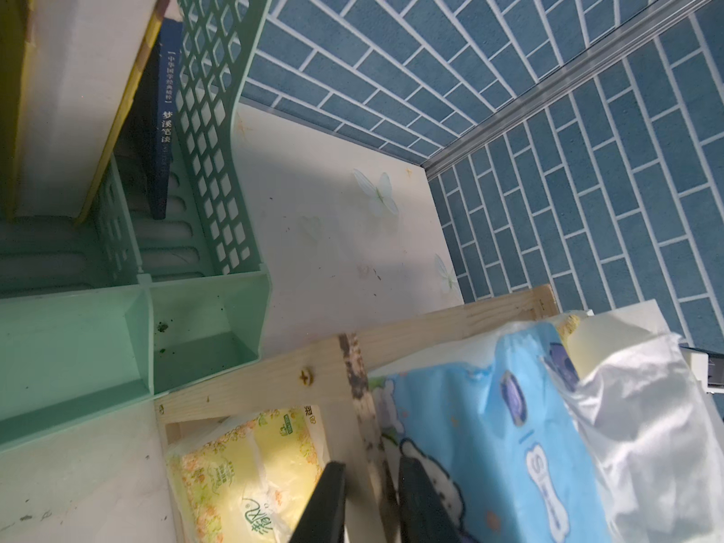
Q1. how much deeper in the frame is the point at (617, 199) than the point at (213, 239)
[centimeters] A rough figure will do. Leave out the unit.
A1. 24

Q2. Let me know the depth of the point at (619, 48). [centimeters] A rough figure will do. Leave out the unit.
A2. 51

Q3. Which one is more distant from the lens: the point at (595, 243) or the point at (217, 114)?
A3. point at (595, 243)

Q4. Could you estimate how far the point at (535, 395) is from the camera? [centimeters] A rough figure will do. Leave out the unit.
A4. 9

